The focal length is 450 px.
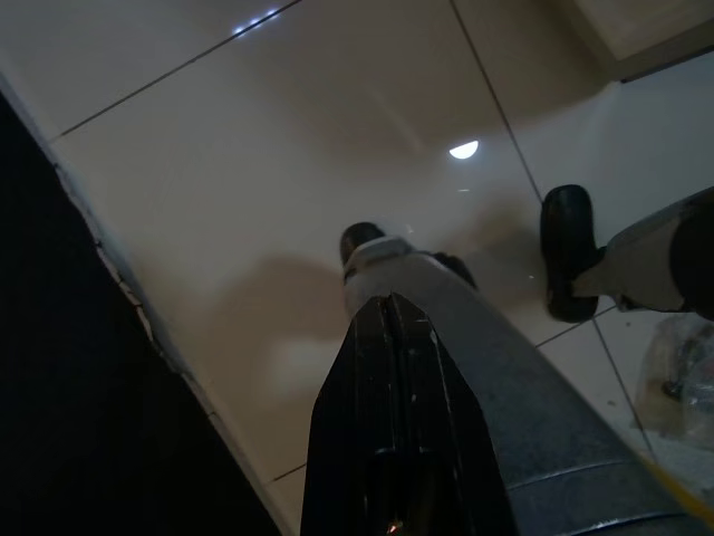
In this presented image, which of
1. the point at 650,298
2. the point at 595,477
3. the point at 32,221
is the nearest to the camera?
the point at 595,477

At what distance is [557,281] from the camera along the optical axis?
24.70 inches

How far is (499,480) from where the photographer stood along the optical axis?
2.52 inches

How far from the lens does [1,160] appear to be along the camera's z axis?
558 mm

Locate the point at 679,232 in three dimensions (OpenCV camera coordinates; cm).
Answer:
(25.8, -2.8, 35.1)

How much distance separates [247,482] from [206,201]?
0.41 m

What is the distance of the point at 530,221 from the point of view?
62.9 cm

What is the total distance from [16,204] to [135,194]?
0.15 metres

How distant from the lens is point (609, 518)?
93 mm

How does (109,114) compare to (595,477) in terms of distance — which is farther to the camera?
(109,114)

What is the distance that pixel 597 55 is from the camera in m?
0.54

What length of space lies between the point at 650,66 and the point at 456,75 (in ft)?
0.73

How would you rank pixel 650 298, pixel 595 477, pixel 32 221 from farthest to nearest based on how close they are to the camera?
pixel 32 221
pixel 650 298
pixel 595 477

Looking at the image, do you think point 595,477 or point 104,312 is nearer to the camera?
point 595,477

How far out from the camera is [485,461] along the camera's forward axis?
6.6cm

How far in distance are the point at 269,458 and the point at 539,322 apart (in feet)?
1.45

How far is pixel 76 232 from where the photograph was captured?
1.887 ft

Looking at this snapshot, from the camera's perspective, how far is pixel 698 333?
637mm

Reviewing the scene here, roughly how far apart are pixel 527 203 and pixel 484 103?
15.0cm

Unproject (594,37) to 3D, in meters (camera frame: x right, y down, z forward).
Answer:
(0.287, -0.279, 0.533)

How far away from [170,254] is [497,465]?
59.9 centimetres

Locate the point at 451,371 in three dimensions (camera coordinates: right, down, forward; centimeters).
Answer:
(1.7, 1.8, 8.0)
